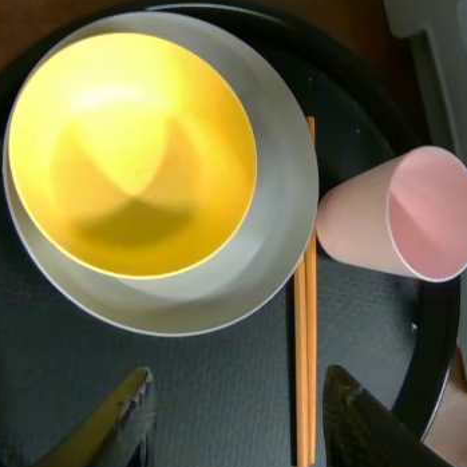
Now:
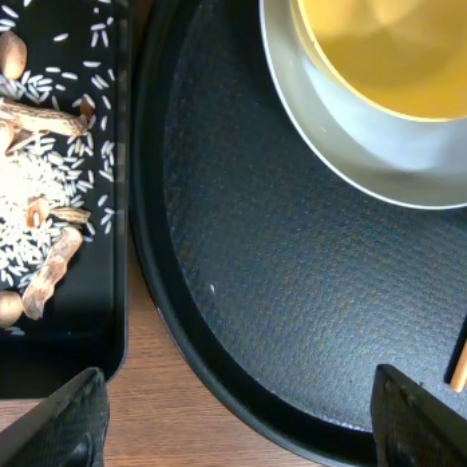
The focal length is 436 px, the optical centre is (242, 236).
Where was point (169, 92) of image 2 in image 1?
out of view
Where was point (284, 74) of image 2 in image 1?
[55, 257]
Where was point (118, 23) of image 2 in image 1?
out of view
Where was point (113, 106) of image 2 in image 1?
out of view
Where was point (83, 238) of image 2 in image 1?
out of view
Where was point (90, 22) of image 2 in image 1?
out of view
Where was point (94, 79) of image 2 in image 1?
out of view
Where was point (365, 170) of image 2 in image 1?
[156, 311]
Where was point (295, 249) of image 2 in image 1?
hidden
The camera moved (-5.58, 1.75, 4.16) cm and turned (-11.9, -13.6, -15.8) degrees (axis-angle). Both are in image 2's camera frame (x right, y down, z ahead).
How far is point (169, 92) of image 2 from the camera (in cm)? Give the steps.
In image 1: out of view, so can't triangulate
Depth by eye ~ 20.1 cm
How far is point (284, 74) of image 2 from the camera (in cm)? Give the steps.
In image 1: (55, 257)
Lens distortion: small
With the camera's turn undone = (55, 257) rotated by (11.9, 13.6, 15.8) degrees = (178, 132)
Disparity in x = 178 - 284 = -106 px
Pixels from centre = 178 - 242 = -64 px
Depth = (focal length * move right - pixels from centre * move ahead) / disparity = (436 * (-5.58) - (-64) * 4.16) / (-106) = (-2432.88 - (-266.24)) / (-106) = -2166.64 / (-106) = 20.4 cm
